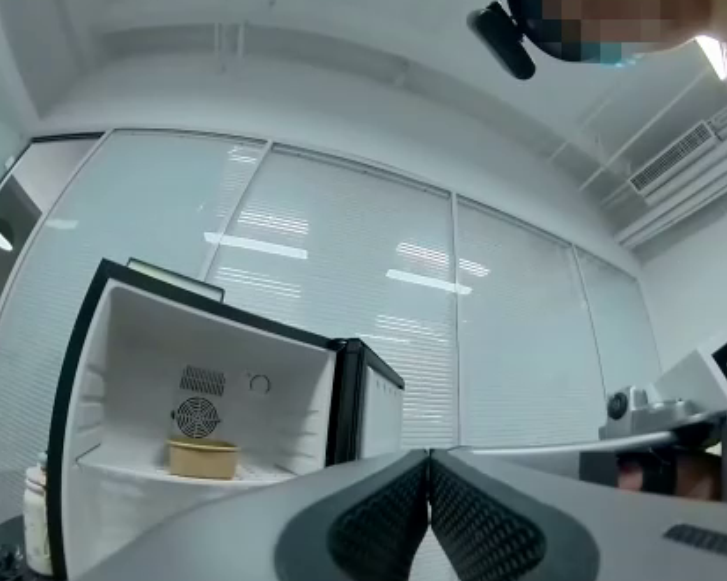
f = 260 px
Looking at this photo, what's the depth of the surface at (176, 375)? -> 48.7 centimetres
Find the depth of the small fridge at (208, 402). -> 49.8 centimetres
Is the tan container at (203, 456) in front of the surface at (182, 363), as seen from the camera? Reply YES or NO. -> YES
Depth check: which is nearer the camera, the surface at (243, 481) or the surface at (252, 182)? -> the surface at (243, 481)
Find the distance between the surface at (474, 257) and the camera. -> 135.7 centimetres
